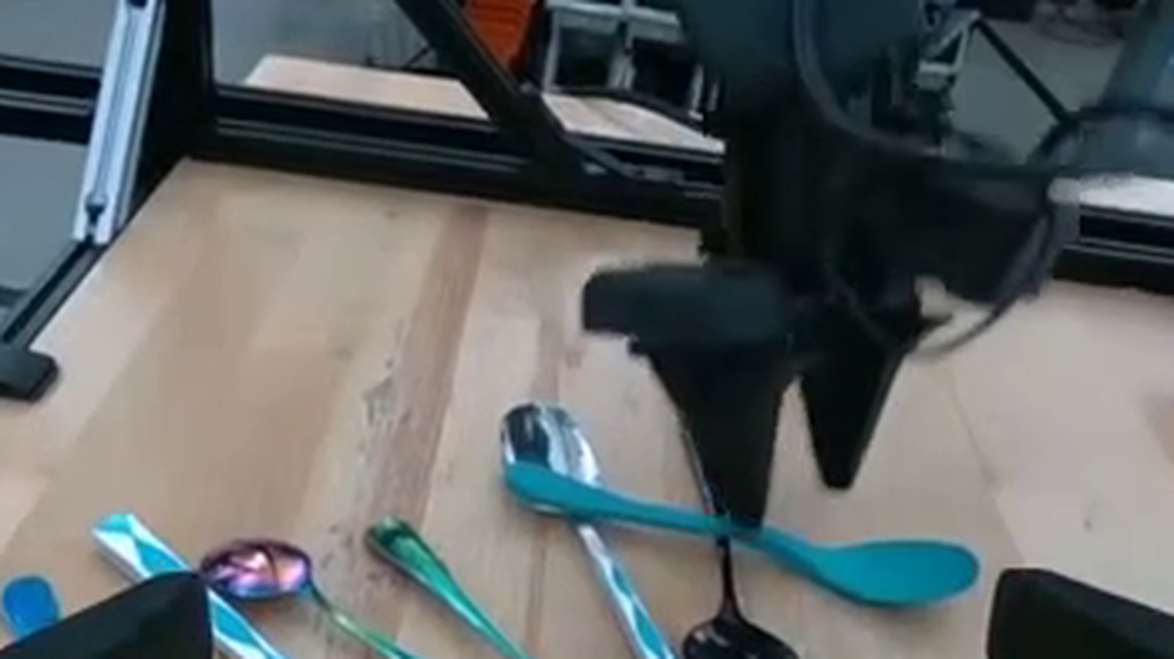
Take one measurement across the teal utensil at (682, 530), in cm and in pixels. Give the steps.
Physical size ~ 16.8 cm
Edge pixels: (520, 500), (969, 585)
Size in the image = sqrt((969 - 520)**2 + (585 - 500)**2) = 457 px
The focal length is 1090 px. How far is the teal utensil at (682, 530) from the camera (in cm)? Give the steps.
Distance = focal length * physical size / size in the image = 1090 * 16.8 / 457 = 40.1 cm
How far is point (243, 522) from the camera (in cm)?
39.9
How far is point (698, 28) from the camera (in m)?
0.283
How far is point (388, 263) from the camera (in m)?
0.565
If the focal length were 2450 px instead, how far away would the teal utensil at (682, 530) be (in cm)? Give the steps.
Distance = focal length * physical size / size in the image = 2450 * 16.8 / 457 = 90.1 cm
